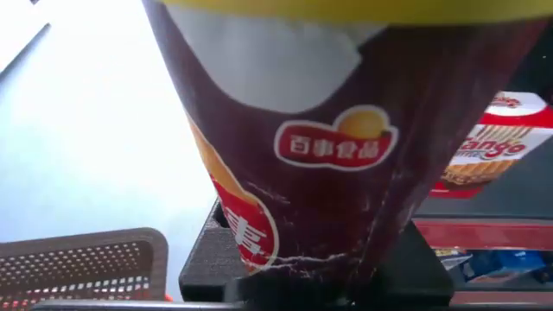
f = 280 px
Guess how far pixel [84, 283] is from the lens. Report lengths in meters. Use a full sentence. Pixel [84, 283] appears at a camera distance of 0.392 m.
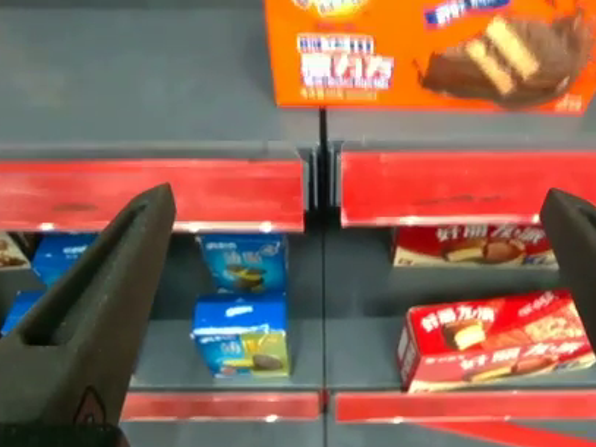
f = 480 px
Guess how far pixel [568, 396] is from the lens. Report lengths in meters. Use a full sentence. Pixel [568, 396] appears at a camera distance of 0.578 m.
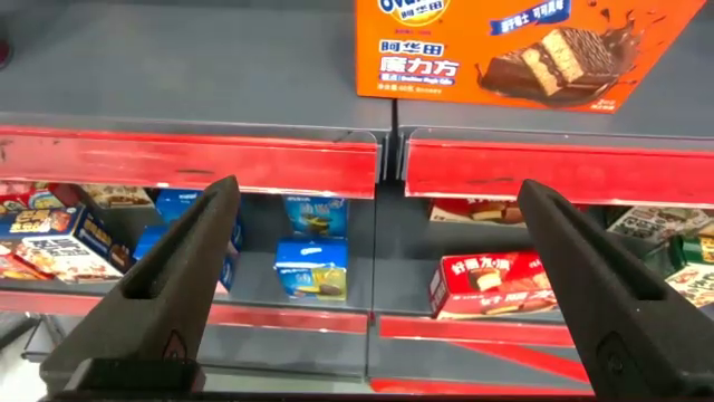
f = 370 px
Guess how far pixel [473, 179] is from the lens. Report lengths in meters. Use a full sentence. Pixel [473, 179] appears at a camera distance of 0.258 m.
